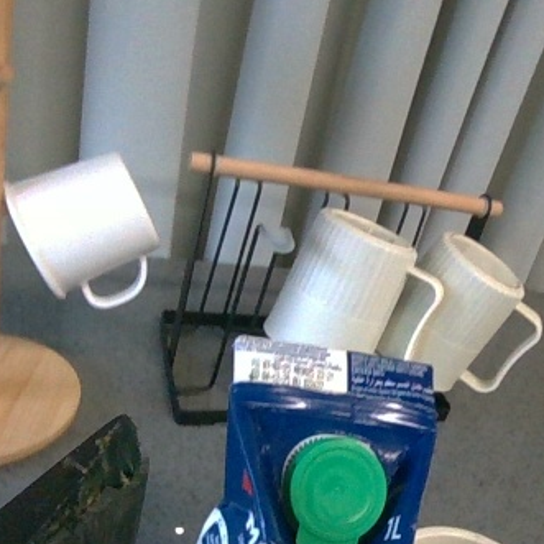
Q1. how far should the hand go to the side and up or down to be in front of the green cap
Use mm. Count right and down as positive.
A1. -11, 67

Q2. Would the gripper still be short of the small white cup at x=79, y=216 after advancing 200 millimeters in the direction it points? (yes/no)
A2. Yes

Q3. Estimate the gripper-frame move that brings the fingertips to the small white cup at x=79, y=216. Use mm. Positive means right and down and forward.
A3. -156, 78, 258

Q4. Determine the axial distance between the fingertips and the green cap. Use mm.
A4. 54

